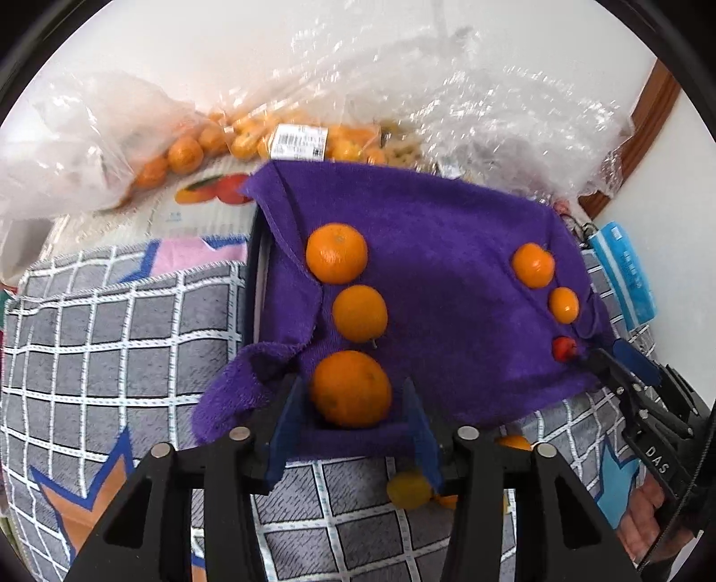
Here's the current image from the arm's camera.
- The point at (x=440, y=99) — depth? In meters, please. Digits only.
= 0.215
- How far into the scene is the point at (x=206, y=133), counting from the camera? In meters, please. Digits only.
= 0.222
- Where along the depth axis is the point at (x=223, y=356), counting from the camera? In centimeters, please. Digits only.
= 14.6
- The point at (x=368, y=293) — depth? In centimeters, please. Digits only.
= 15.5
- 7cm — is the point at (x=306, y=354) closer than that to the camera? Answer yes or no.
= No.
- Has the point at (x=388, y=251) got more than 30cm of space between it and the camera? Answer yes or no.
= No.
